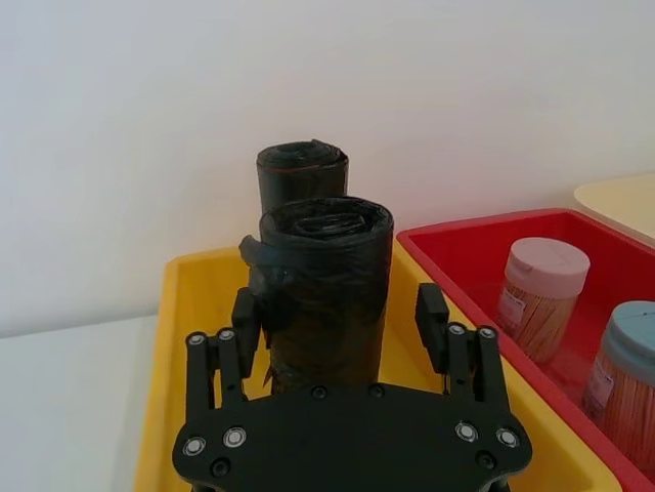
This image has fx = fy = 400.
<question>Estimate the true distance between point x=597, y=25 and point x=614, y=156.</question>
<answer>approx. 14.6 cm</answer>
<question>From where the camera stands, is point x=597, y=25 or point x=614, y=156 closer?</question>
<answer>point x=597, y=25</answer>
<question>Find the depth of point x=96, y=318.</question>
<answer>approx. 36.3 cm</answer>
<question>Does point x=625, y=409 lie farther from the camera than point x=594, y=233? Answer yes or no.</question>
<answer>no</answer>
<question>Report the depth value at point x=359, y=79.</question>
<answer>approx. 30.2 cm</answer>
<question>Point x=219, y=277 — depth?</question>
<answer>approx. 32.4 cm</answer>
